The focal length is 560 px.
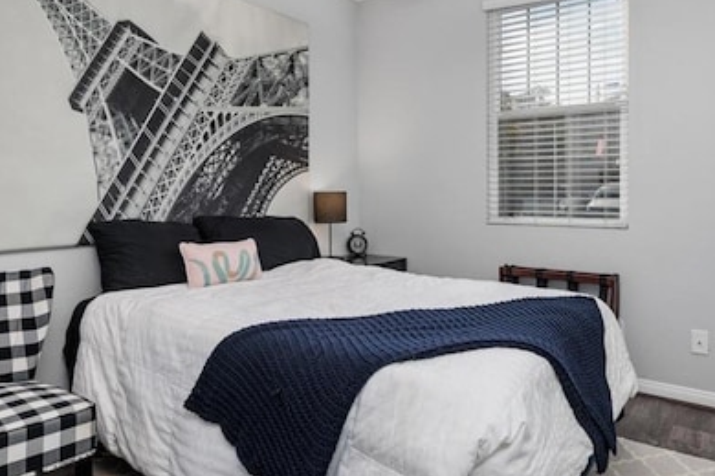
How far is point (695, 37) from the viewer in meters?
2.89

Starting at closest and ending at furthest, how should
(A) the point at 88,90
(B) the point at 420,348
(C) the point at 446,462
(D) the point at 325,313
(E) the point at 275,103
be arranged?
(C) the point at 446,462, (B) the point at 420,348, (D) the point at 325,313, (A) the point at 88,90, (E) the point at 275,103

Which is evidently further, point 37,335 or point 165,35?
point 165,35

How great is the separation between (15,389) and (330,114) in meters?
2.70

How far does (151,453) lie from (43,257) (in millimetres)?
1086

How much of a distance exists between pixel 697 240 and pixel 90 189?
10.4 feet

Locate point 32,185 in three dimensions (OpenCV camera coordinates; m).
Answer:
(-1.44, -0.24, 2.53)

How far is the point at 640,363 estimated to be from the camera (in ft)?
10.7

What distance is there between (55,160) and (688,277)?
3299 mm

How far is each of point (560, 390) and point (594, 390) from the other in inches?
11.8

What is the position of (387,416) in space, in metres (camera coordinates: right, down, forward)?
(0.08, 0.45, 1.45)

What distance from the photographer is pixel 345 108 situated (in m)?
4.28

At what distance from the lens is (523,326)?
1802 mm

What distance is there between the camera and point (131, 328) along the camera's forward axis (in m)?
2.28

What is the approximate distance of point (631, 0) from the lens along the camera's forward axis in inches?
121

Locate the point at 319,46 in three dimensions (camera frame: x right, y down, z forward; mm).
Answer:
(-273, -1420, 4028)

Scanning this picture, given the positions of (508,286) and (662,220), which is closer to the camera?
(508,286)

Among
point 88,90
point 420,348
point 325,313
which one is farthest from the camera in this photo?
point 88,90

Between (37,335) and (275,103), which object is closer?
(37,335)

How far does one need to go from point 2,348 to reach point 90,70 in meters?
1.32

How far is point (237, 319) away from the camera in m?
2.06

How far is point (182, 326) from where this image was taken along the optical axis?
2094mm

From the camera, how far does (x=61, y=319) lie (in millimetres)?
2702
